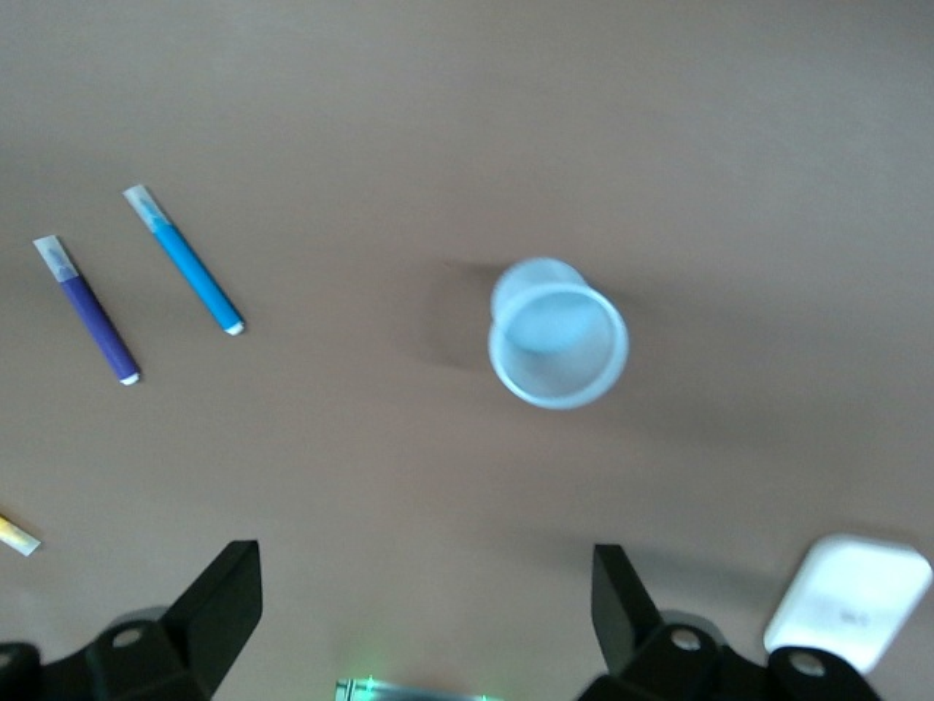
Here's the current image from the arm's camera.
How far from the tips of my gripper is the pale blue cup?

0.333 m

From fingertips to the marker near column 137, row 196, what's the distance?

0.407 m

